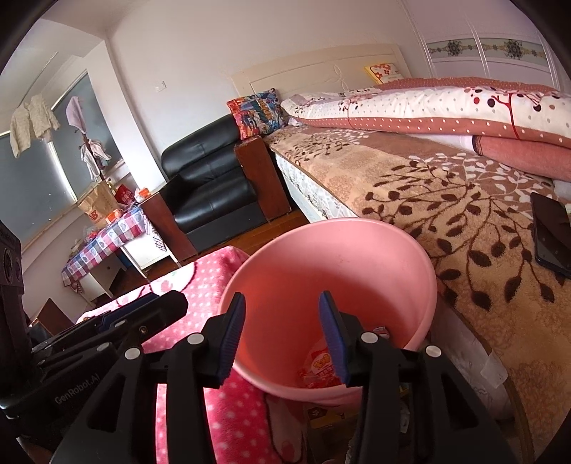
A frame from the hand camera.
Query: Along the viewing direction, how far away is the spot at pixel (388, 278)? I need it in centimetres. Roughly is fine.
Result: 27 centimetres
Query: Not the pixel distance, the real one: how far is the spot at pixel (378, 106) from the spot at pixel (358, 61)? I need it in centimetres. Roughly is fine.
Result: 166 centimetres
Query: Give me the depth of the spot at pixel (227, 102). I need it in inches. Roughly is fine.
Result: 57 inches
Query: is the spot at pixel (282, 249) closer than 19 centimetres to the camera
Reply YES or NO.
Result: NO
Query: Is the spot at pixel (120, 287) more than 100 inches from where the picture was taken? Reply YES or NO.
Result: NO
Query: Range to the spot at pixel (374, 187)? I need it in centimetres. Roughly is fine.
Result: 37 centimetres
